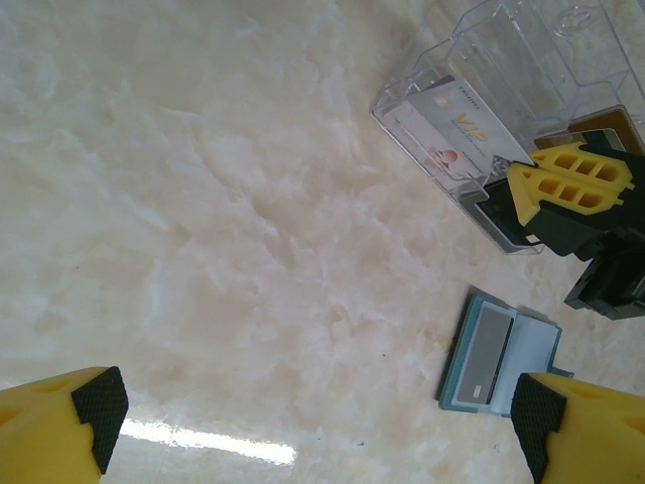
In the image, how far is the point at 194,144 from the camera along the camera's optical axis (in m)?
0.224

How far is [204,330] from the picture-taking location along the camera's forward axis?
238 millimetres

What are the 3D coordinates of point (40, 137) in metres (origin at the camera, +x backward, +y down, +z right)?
(-0.189, -0.052, -0.132)

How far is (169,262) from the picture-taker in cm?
22.4

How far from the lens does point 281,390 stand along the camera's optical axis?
0.269 m

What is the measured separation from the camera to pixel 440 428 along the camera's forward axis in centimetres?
35.3

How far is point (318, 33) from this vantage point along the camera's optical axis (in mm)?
253

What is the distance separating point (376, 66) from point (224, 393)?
243 millimetres

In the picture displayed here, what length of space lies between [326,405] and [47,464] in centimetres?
23.9

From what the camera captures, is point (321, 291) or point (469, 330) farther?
point (469, 330)

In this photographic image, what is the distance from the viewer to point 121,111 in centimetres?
20.4

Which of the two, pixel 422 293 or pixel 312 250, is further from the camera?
pixel 422 293

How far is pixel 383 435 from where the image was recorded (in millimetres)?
319

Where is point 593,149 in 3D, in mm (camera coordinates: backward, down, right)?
(-234, -57, 165)

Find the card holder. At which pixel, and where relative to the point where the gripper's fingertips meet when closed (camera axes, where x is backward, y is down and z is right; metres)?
(501, 355), offset (-0.277, 0.069, 0.174)

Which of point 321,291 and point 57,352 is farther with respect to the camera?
point 321,291

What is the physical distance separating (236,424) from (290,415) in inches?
1.54

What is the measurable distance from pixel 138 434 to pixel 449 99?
0.886ft
